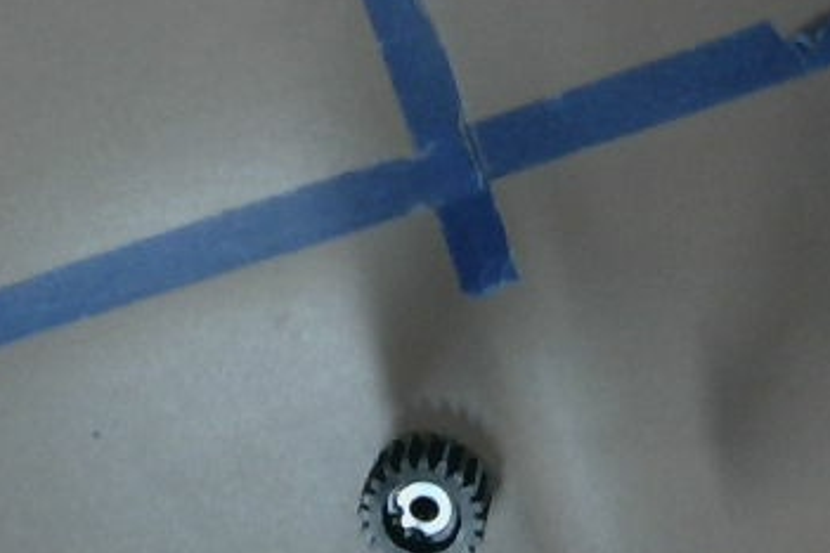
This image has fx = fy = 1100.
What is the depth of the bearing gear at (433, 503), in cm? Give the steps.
True size ≈ 2.2 cm
Endpoints: (370, 472), (484, 529)
Size in pixels = √((484 - 370)² + (529 - 472)²) = 127 px
Distance from the camera = focal length × true size / size in pixels = 1100 × 2.2 / 127 = 19.1 cm
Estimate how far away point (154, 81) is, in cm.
18.4
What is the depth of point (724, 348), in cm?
18.1
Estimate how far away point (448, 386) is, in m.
0.188
